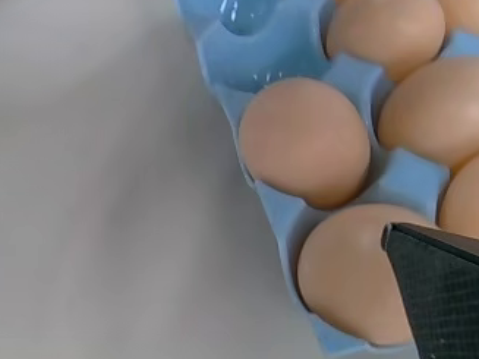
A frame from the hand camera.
A grasp on the egg at (x=303, y=138) requires a jaw opening of about 4 cm.
Measured from the camera, the egg at (x=303, y=138) is 17 cm away.
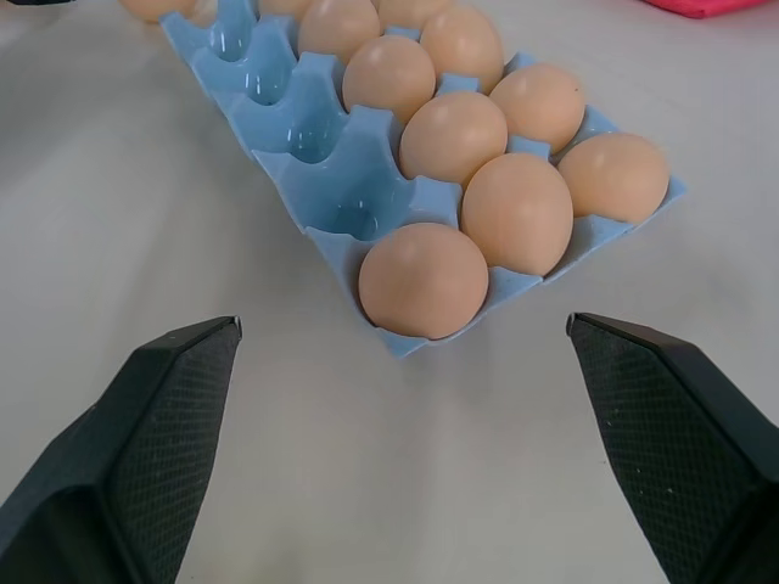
Measured from the camera, the egg at (x=422, y=285) is 14 cm away.
